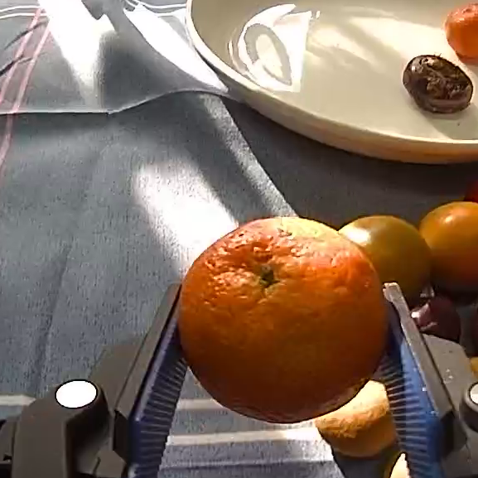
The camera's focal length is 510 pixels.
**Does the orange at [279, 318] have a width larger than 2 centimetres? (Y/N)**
Y.

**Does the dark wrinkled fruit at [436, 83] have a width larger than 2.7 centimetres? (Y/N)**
Y.

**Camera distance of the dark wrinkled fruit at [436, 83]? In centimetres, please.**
27.8 centimetres.

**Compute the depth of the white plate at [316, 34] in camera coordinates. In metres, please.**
0.341 metres.

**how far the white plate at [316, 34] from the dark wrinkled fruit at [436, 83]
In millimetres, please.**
100 millimetres.

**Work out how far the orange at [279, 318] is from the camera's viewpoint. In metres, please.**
0.091 metres.

